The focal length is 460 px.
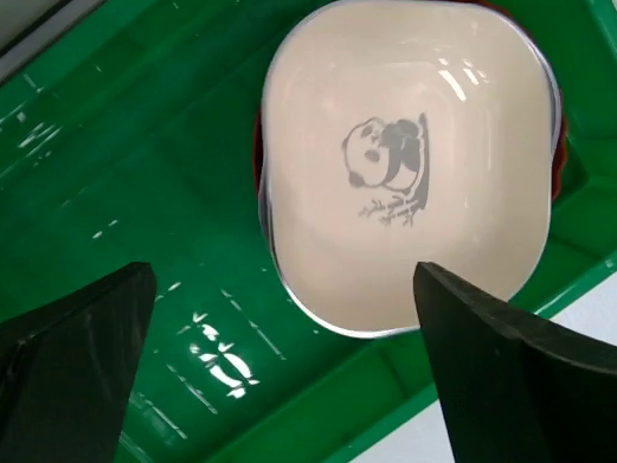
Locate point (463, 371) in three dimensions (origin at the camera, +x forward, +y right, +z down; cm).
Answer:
(10.8, 3.6, 3.2)

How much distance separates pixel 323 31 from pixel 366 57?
0.089ft

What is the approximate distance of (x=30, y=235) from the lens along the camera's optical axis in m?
0.258

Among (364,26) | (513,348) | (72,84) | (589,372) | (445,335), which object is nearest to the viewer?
(589,372)

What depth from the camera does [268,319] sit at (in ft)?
0.938

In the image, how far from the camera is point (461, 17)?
20.9cm

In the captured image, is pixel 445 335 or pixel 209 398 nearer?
pixel 445 335

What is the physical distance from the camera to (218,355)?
28.8 cm

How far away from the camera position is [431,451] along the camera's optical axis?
1.075ft

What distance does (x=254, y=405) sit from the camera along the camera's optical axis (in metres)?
0.298

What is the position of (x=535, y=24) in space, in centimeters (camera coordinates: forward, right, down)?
(23.6, 11.7, -10.7)

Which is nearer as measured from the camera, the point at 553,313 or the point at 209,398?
the point at 553,313

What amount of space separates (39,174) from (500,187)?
0.247m

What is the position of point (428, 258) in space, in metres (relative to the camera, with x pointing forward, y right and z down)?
(0.242, 0.062, 0.014)

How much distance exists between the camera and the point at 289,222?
22.2cm

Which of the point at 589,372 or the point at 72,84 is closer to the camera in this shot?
the point at 589,372

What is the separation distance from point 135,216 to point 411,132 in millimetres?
159

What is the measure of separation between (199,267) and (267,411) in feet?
0.345

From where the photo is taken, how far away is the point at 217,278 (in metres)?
0.277

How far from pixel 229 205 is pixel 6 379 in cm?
19.6

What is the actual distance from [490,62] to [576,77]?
2.14 inches

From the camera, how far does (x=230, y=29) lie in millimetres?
244

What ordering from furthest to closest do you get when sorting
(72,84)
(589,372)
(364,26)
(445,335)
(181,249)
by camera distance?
1. (181,249)
2. (72,84)
3. (364,26)
4. (445,335)
5. (589,372)
